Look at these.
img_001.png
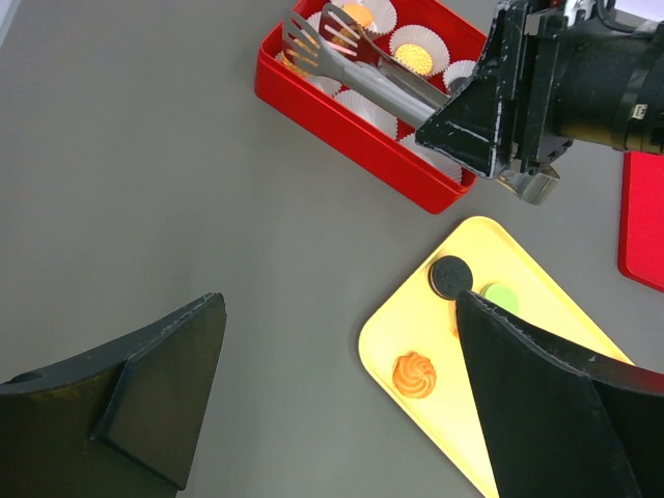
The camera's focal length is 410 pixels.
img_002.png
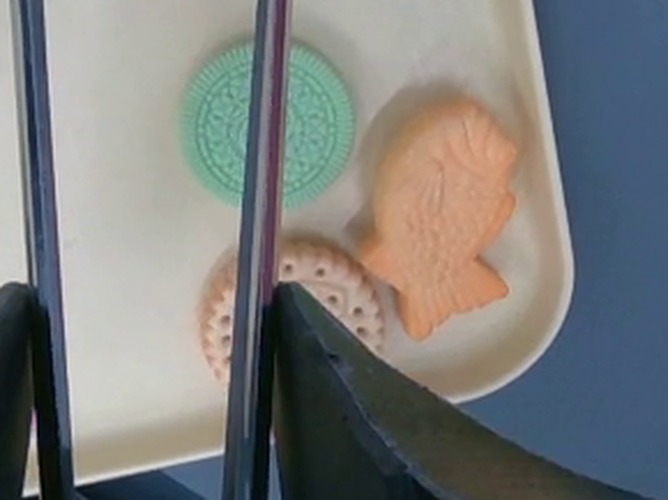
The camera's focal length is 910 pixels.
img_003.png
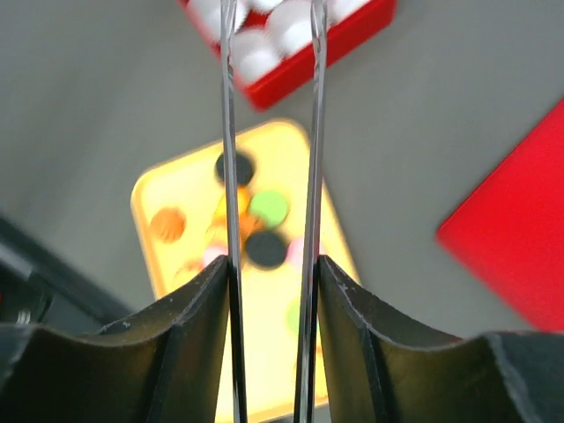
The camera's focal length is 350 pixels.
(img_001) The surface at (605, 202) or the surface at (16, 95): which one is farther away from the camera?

the surface at (605, 202)

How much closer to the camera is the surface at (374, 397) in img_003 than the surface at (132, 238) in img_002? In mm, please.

178 mm

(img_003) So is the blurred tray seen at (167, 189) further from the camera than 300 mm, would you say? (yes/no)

yes

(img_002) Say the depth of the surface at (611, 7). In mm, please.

236 mm

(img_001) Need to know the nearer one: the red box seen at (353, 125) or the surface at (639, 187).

the red box seen at (353, 125)

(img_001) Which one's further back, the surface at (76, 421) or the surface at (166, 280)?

the surface at (166, 280)

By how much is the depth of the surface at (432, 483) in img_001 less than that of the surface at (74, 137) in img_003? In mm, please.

92 mm

